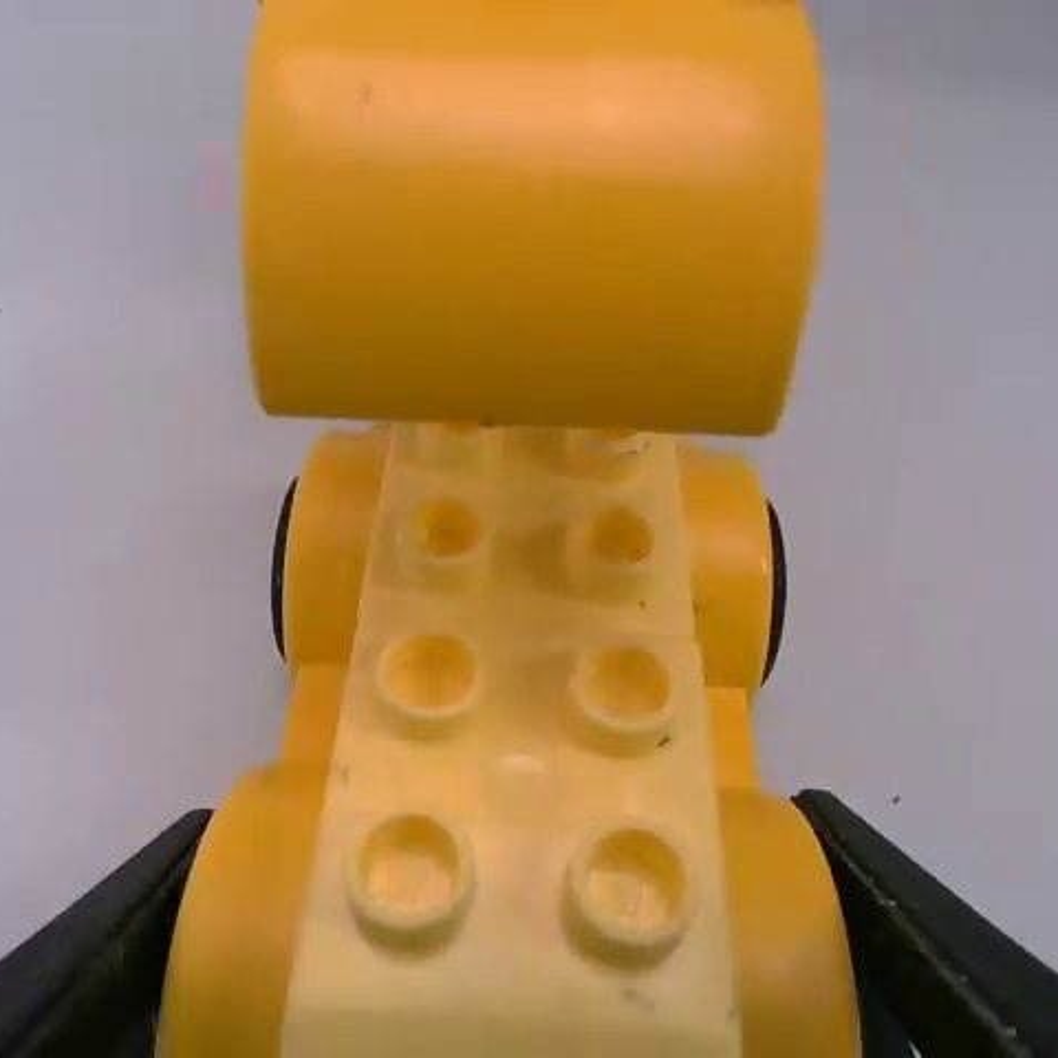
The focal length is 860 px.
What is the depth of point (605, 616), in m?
0.076
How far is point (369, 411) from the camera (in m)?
0.061
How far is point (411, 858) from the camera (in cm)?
6.3
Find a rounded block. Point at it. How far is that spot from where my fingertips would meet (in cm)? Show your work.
Where the fingertips would meet: at (501, 849), depth: about 9.5 cm
Rounded block: at (534, 221), depth: about 5.2 cm
Forward = object depth - fingertip depth = 5.2 - 9.5 = -4.3 cm
Right of the fingertips: about 0.2 cm
Down from the fingertips: about -5.4 cm
Total distance = sqrt(forward^2 + right^2 + down^2) = sqrt((-4.3)^2 + 0.2^2 + (-5.4)^2) = 6.9 cm
